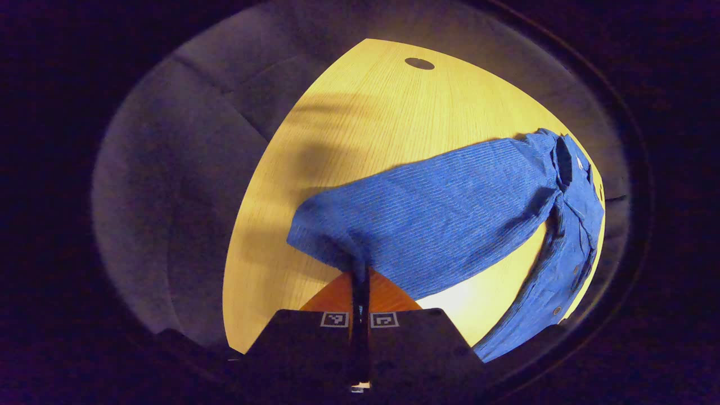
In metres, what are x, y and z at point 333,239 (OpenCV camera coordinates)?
(-0.022, 0.032, 0.149)

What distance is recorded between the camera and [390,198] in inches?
6.19

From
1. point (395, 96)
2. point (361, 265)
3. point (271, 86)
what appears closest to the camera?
point (361, 265)

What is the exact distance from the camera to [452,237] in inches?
5.94

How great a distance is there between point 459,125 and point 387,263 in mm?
202

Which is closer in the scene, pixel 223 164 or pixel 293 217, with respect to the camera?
pixel 293 217

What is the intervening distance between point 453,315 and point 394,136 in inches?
9.10

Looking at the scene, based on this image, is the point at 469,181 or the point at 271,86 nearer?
the point at 469,181

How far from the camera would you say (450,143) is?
175mm

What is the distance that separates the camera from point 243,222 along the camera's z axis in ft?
0.530

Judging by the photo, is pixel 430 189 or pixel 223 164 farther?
pixel 223 164

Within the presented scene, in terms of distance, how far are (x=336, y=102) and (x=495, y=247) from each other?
255mm

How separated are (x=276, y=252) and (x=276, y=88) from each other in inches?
17.93

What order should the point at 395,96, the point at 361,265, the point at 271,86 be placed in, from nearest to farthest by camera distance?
the point at 361,265 → the point at 395,96 → the point at 271,86

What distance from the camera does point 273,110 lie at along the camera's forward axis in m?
0.386

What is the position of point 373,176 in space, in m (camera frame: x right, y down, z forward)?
(0.012, -0.031, 0.162)

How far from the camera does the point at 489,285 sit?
5.71 inches

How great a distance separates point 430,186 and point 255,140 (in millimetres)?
488

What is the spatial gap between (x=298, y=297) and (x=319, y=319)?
0.333 feet

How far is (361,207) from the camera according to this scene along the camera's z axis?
15.8 cm

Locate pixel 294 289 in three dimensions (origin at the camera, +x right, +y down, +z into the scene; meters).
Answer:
(-0.065, 0.094, 0.152)

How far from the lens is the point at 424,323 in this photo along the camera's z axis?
6.2 cm

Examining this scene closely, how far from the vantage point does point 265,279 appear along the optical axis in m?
0.153
